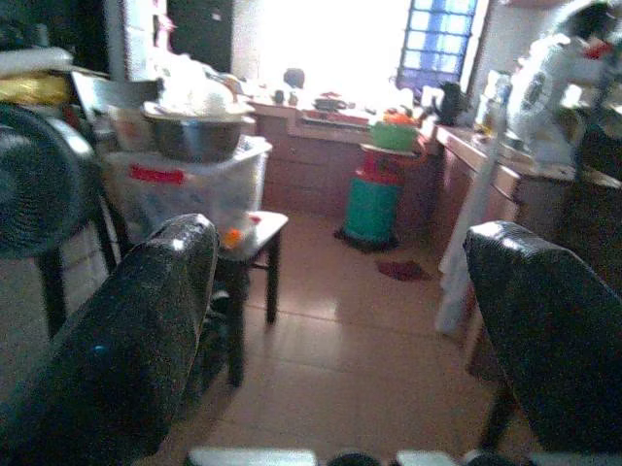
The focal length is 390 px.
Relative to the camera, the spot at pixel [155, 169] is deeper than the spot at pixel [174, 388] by 0.845 m.
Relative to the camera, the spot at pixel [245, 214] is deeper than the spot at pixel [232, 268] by 0.221 m.
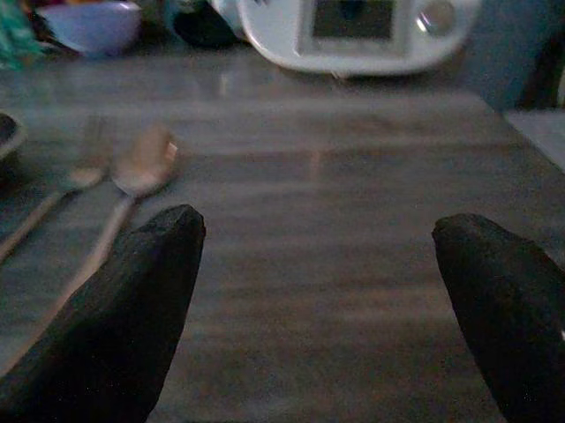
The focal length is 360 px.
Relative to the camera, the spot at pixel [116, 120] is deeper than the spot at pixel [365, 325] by 0.183 m.
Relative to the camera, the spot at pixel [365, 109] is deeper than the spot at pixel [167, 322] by 0.278 m.
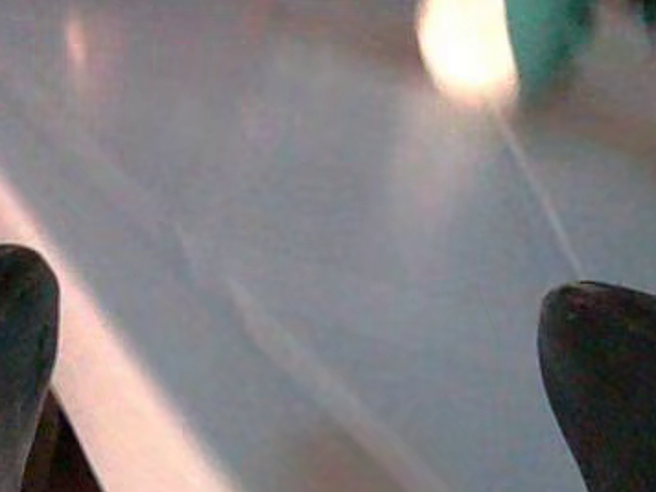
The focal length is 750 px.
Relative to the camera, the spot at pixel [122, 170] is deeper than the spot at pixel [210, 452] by 0.088 m.
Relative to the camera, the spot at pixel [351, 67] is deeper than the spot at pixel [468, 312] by 0.173 m.
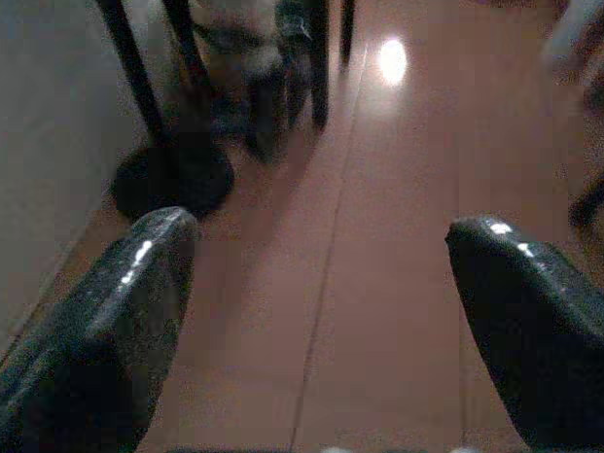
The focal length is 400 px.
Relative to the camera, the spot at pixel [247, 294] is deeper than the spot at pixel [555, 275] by 0.783 m.
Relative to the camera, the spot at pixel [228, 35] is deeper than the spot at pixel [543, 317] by 0.961 m.
